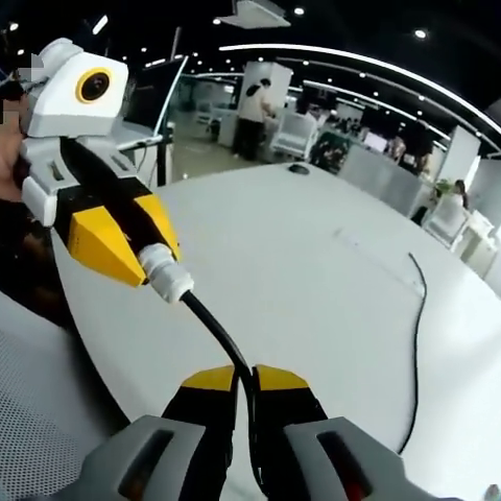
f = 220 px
Query: open gripper how much for the gland?
Result: 0.7 inches
